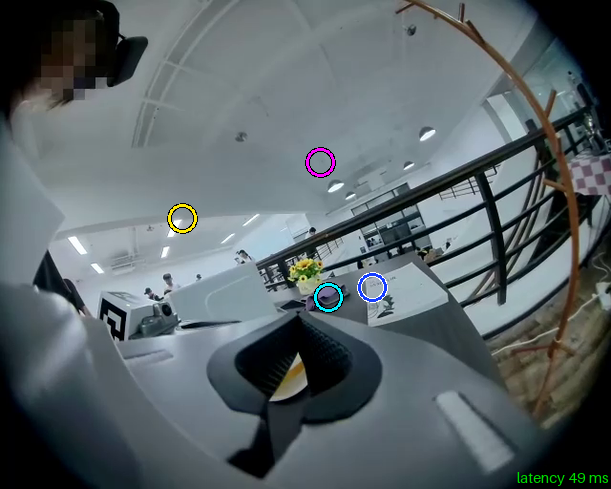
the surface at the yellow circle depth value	1.9 m.
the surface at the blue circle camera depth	0.5 m.
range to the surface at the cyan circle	0.5 m.
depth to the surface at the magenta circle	4.4 m.
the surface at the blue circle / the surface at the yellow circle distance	2.6 m.
